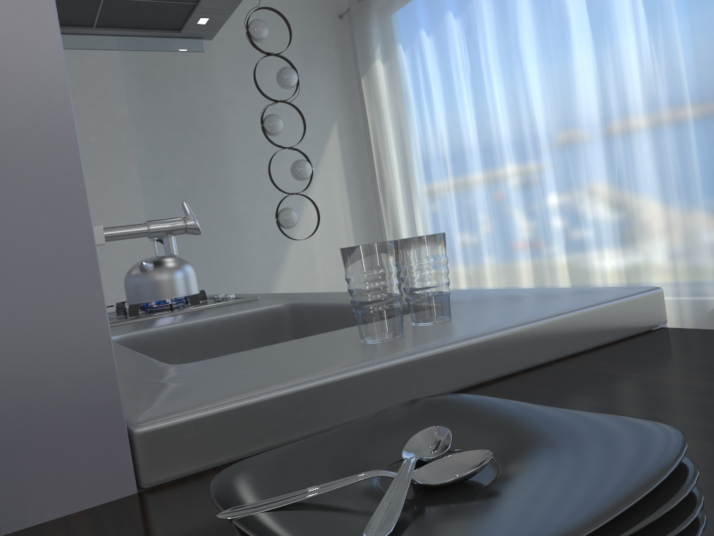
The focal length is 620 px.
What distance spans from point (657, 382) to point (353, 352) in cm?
31

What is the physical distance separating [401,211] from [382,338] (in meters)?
4.51

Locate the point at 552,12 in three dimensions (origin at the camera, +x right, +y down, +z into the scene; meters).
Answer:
(1.12, -1.46, 3.55)

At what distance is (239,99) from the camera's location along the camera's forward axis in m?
5.05

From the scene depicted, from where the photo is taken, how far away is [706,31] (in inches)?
110

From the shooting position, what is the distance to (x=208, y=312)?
1.70 meters

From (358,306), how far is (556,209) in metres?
3.21

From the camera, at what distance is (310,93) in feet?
17.6

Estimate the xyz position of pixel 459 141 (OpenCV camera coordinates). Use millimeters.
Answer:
(729, -904, 4416)

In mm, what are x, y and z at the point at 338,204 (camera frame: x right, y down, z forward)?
(-163, -563, 5453)

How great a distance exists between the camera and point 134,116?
464cm

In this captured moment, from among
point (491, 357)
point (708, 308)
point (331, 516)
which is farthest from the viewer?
point (708, 308)

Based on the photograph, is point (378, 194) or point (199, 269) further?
point (378, 194)

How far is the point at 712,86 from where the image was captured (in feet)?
9.25

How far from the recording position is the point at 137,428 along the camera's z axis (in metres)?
0.52

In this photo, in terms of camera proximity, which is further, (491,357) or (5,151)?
(491,357)

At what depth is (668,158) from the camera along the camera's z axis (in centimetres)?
306

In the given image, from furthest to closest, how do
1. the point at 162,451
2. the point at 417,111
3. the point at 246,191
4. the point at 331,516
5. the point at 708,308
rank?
the point at 246,191, the point at 417,111, the point at 708,308, the point at 162,451, the point at 331,516

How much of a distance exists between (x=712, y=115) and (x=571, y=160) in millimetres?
847

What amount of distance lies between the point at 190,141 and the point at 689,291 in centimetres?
361

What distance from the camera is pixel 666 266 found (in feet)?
10.3

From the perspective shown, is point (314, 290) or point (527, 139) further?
point (314, 290)

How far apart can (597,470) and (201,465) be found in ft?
1.15
